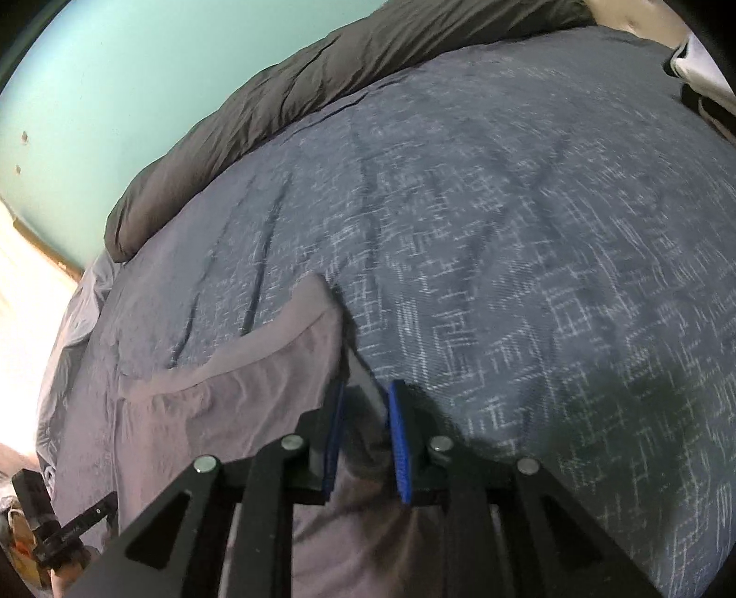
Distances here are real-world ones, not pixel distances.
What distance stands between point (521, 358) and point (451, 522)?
0.07m

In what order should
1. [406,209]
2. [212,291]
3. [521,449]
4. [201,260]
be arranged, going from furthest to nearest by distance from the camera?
[201,260] > [212,291] > [406,209] > [521,449]

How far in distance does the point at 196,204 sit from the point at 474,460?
0.76m

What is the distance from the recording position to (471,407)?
0.10 meters

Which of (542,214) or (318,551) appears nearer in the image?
(318,551)

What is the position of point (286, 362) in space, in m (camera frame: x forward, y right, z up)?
(0.154, -0.046, -0.035)

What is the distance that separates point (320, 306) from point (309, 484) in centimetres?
10.9

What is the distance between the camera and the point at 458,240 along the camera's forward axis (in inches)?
5.99

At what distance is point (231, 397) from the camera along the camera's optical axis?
0.16 m

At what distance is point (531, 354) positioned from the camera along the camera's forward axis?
102 mm

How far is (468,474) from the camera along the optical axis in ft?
0.20

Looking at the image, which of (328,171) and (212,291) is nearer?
(212,291)

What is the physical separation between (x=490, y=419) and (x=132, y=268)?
1.08 m

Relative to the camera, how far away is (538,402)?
3.57 inches

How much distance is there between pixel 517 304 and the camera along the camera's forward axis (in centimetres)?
11.6

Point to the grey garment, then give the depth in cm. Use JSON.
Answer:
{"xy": [226, 415], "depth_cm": 15.6}

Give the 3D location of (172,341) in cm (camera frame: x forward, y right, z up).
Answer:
(25.4, -21.0, -4.3)

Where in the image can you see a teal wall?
(111, 90)

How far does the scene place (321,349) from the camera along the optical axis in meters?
0.15
